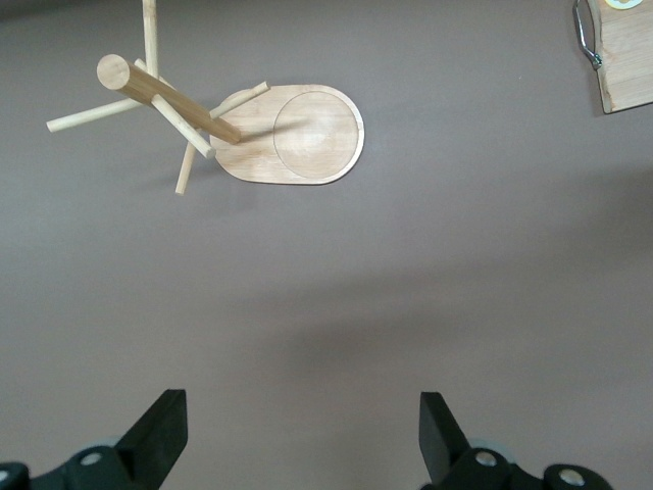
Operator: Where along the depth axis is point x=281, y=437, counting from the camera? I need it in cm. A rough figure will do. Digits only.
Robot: 61
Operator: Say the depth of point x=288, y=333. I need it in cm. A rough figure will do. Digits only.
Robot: 59
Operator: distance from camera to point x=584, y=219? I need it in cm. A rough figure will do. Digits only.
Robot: 55
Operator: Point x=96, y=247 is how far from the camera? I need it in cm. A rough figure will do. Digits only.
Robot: 59
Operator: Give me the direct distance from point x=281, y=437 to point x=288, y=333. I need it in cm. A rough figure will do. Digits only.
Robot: 17
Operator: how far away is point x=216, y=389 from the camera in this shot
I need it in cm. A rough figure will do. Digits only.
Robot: 61
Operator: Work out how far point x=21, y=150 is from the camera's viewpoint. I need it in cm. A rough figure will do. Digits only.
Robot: 57
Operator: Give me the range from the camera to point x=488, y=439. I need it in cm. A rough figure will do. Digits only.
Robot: 59
